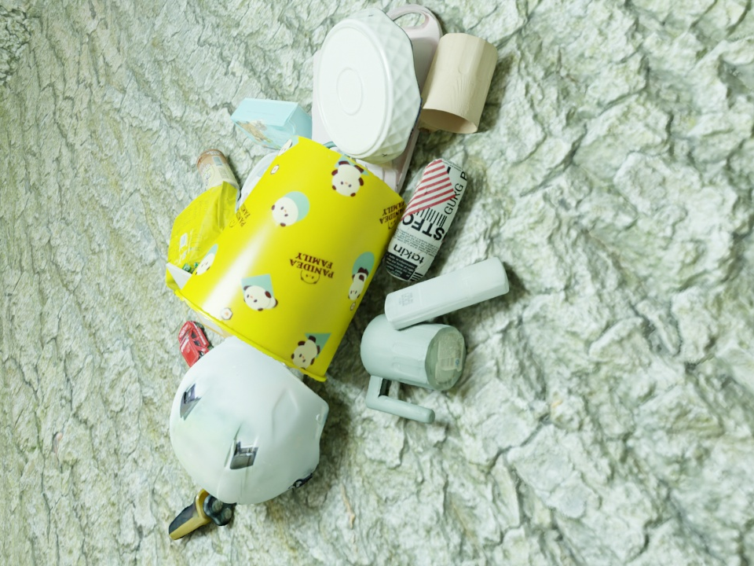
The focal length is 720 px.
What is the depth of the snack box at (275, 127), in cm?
122.8
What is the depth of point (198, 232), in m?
1.257
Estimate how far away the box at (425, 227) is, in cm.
94.5
